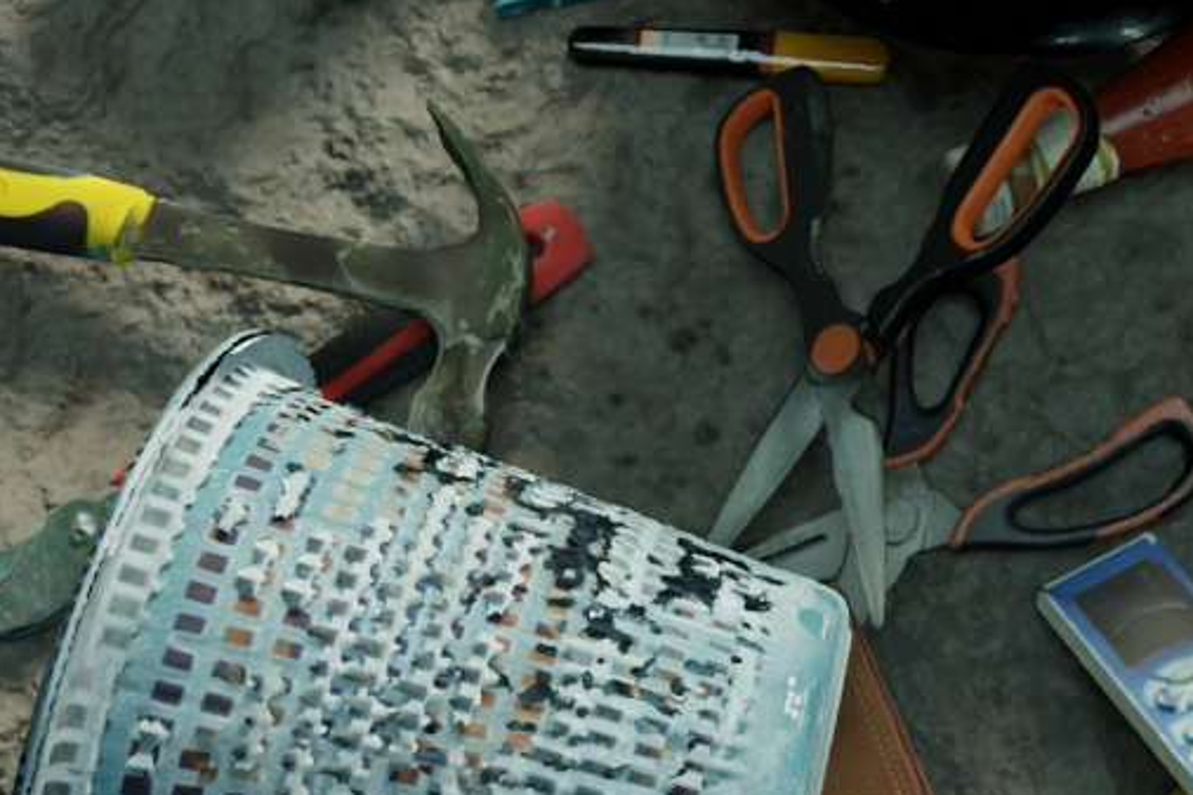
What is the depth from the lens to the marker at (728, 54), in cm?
83.2
